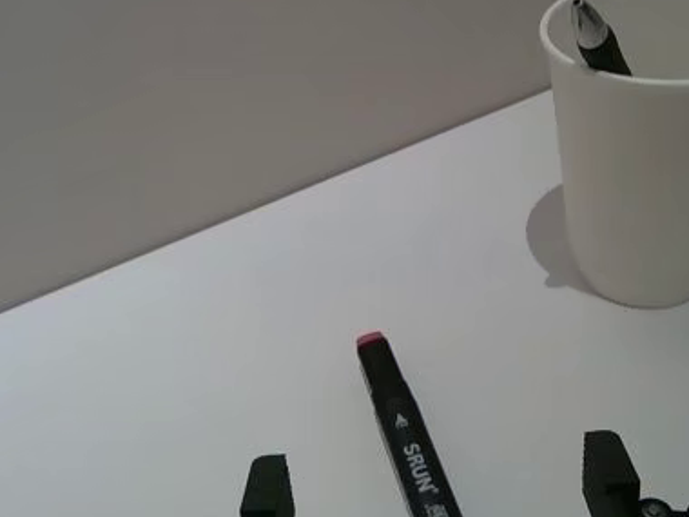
| distance camera to the pen at (417,459) | 237 millimeters |
| the cup at (673,151) or the spot at (87,341) in front | the cup at (673,151) |
| distant one of the spot at (46,242), the spot at (378,429) | the spot at (46,242) |
| the spot at (553,390) distance from viewpoint | 262 millimeters |
| the spot at (532,153) depth | 370 millimeters |
| the spot at (503,240) distance from lens | 326 millimeters |
